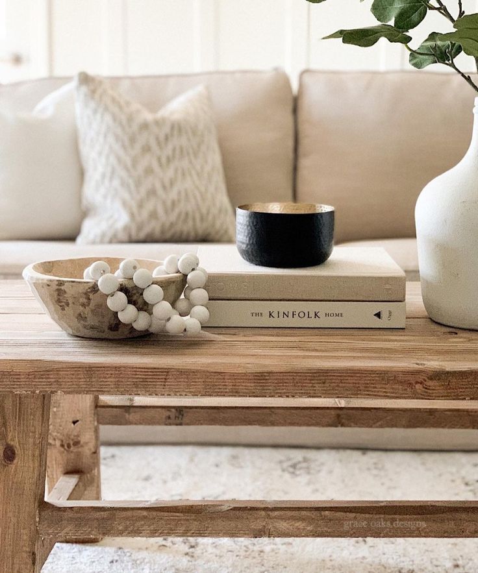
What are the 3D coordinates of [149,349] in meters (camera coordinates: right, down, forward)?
(-0.10, 0.07, 0.84)

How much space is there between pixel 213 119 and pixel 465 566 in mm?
1319

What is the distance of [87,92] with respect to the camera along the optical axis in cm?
189

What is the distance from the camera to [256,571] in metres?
1.16

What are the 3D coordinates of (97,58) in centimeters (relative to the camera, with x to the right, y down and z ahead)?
(-54, -87, 274)

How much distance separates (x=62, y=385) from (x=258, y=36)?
2193 mm

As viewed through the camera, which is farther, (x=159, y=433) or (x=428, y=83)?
(x=428, y=83)

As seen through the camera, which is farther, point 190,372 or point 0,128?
point 0,128

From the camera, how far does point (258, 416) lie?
3.98 feet

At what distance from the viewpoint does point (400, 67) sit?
274 centimetres

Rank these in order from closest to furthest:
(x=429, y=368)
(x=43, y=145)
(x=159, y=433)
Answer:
(x=429, y=368) → (x=159, y=433) → (x=43, y=145)

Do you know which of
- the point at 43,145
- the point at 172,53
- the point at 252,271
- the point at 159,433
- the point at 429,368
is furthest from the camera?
the point at 172,53

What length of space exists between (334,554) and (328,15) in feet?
6.77

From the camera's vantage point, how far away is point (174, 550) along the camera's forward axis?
1228mm

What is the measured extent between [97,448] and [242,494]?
1.14ft

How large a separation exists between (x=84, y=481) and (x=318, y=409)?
0.42 m

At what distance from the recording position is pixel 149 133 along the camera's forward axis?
6.08 ft

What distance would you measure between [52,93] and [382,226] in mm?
1008

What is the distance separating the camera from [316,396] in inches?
30.4

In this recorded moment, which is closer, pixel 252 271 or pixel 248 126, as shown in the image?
pixel 252 271

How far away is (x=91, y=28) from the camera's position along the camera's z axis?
8.94 ft

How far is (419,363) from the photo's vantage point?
0.79 meters

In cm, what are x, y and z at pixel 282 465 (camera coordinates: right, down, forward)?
(10, 39, 157)
